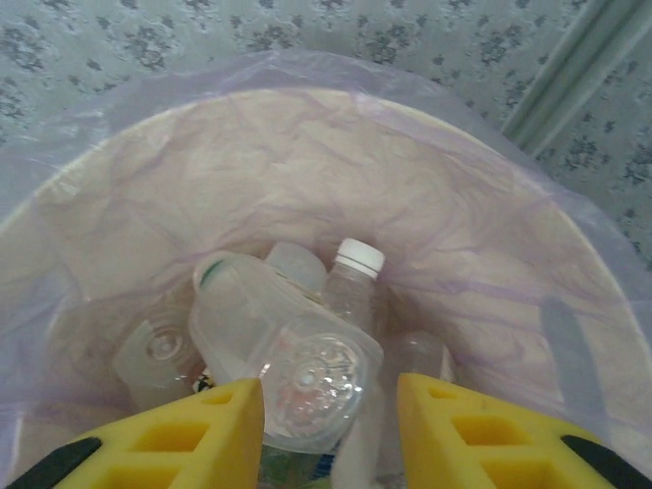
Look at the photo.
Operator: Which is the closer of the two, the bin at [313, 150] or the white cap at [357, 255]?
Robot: bin
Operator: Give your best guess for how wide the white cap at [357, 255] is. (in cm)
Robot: 1.8
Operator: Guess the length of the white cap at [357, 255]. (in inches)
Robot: 1.2
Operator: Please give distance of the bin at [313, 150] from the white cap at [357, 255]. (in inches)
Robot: 3.0
